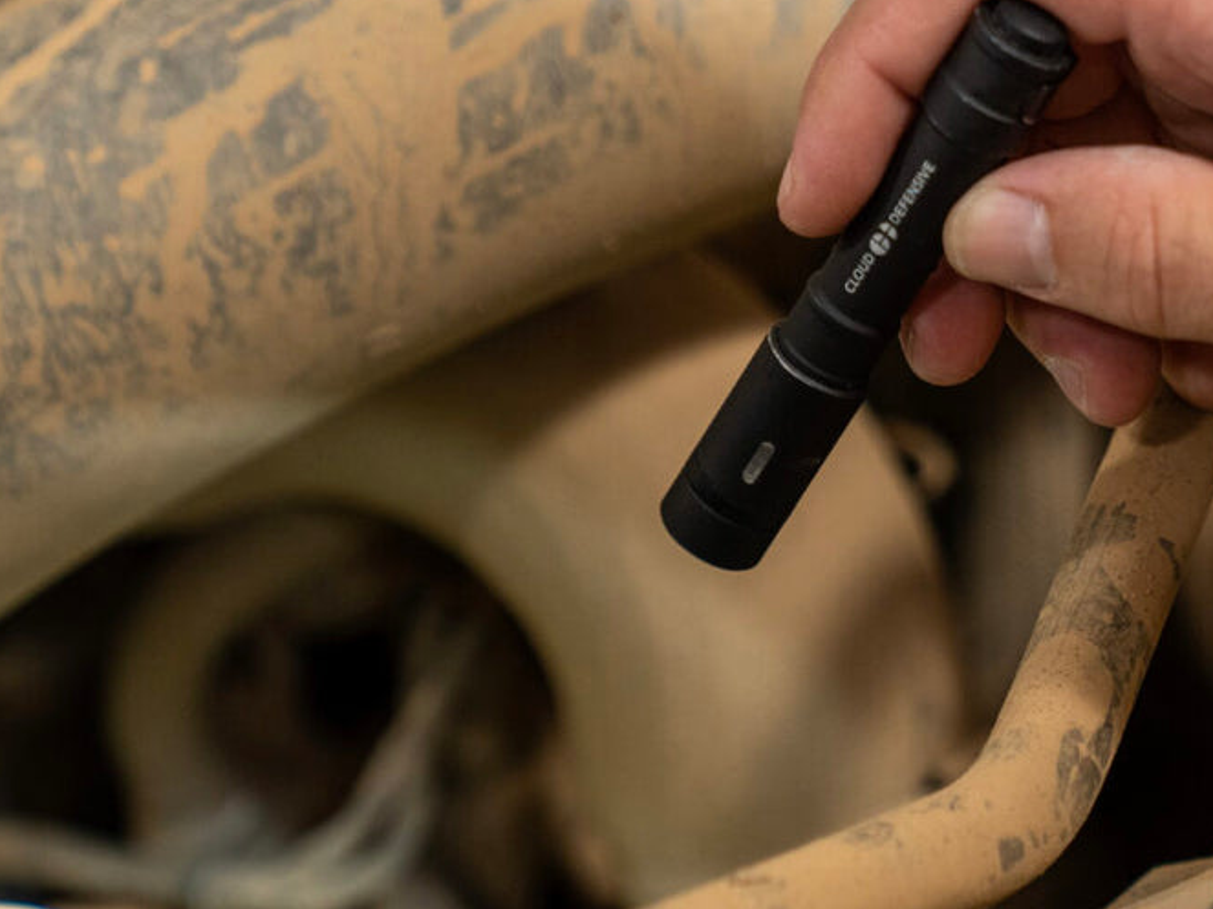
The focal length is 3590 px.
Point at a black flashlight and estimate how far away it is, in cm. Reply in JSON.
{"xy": [860, 288], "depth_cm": 56.2}
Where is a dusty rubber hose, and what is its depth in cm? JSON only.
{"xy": [807, 880], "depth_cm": 52.6}
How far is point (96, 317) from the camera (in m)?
0.64
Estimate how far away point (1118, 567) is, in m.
0.60
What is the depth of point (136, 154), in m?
0.64
